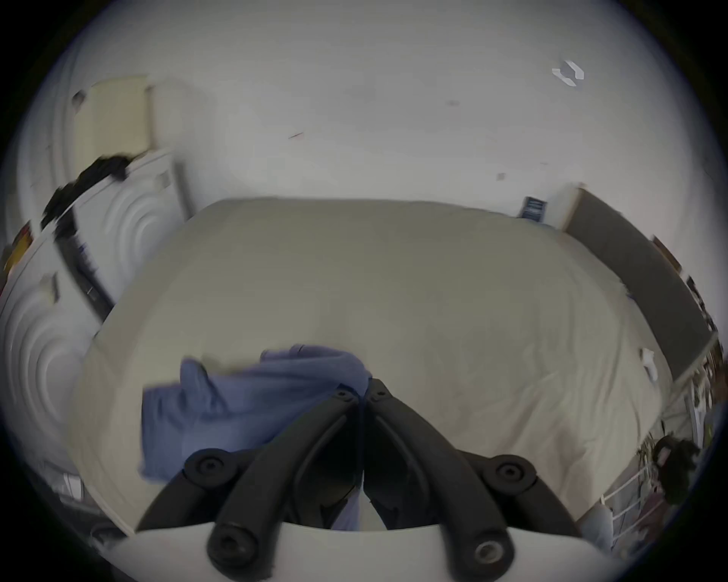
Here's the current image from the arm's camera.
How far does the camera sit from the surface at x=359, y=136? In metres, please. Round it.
Around 0.73 metres.

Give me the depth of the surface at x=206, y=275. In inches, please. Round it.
It's about 17 inches away.

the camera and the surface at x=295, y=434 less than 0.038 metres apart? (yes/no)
no

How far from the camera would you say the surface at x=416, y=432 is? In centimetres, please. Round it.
I'd say 6 centimetres.

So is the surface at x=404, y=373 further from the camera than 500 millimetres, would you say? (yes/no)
no

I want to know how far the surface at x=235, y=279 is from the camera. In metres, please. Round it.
That's 0.43 metres.

